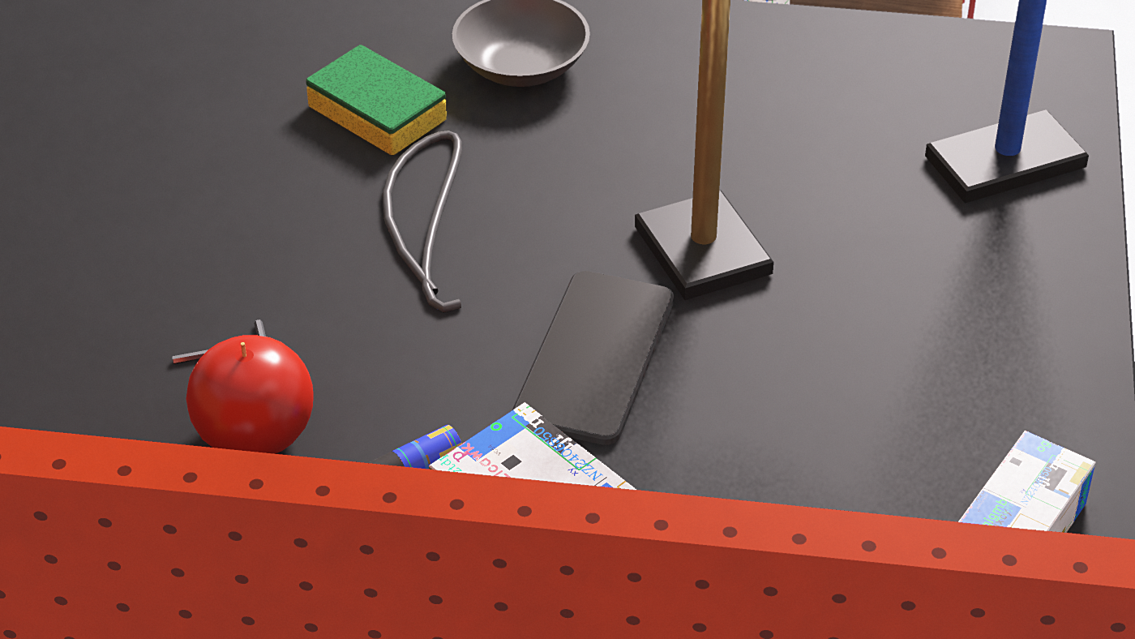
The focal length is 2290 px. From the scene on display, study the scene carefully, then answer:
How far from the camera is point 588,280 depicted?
1534mm

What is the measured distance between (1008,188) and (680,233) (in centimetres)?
24.0

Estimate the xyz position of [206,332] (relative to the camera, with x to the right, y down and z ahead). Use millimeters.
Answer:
(-238, 9, 1511)

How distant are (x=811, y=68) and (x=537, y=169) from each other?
23.6 cm

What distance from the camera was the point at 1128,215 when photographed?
2903mm

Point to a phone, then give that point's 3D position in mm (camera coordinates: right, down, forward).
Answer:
(597, 355), at (19, 23, 1483)

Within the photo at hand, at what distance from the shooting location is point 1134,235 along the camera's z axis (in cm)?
287.5

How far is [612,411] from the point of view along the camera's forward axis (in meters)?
1.45

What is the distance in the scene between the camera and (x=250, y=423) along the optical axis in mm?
1382

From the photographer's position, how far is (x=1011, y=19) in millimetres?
3205

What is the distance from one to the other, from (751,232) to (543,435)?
0.28m

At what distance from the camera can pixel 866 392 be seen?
4.824ft

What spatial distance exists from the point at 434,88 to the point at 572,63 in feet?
0.34

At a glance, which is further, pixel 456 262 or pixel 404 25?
pixel 404 25

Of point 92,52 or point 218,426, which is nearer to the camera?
point 218,426

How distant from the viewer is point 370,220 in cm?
159.2

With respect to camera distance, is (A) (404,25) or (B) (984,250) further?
(A) (404,25)

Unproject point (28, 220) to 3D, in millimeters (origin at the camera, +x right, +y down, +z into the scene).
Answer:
(-374, -68, 1591)

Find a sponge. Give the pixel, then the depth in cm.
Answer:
[376,99], 164.7 cm
